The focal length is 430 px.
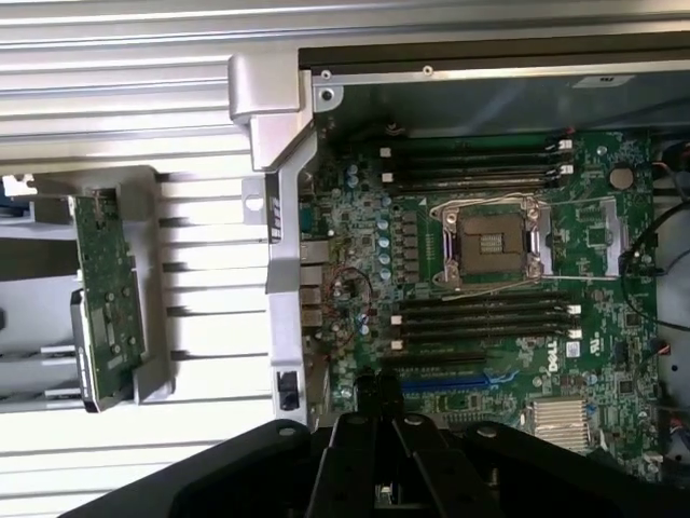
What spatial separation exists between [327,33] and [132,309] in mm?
287

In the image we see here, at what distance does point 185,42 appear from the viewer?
0.369 metres

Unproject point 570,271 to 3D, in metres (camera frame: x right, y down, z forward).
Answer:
(0.194, 0.007, 0.360)

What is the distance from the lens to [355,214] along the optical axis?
1.177ft

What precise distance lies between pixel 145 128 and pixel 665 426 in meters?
0.527

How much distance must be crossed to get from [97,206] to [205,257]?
0.311 feet

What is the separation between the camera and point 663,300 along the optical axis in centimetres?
36.1

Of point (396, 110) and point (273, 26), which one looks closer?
point (396, 110)

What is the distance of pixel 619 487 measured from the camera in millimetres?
80

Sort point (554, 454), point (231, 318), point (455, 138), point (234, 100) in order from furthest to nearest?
1. point (231, 318)
2. point (455, 138)
3. point (234, 100)
4. point (554, 454)

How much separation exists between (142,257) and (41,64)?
0.195 m

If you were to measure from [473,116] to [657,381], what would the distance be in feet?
0.922

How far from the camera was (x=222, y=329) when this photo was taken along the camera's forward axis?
0.377 m

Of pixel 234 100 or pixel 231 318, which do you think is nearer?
pixel 234 100

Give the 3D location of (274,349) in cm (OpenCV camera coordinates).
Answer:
(-3.5, 4.2, 21.0)

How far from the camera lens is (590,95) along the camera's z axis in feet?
0.899

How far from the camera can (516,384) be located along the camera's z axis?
0.364m

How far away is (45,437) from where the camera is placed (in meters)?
0.378

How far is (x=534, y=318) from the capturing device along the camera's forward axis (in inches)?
14.12

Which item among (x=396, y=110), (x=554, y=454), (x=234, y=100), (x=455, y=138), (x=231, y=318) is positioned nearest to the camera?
(x=554, y=454)

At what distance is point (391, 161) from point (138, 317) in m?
0.250

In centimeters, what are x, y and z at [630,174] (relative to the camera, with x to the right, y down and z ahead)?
(24.3, -7.6, 35.7)

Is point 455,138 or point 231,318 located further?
point 231,318
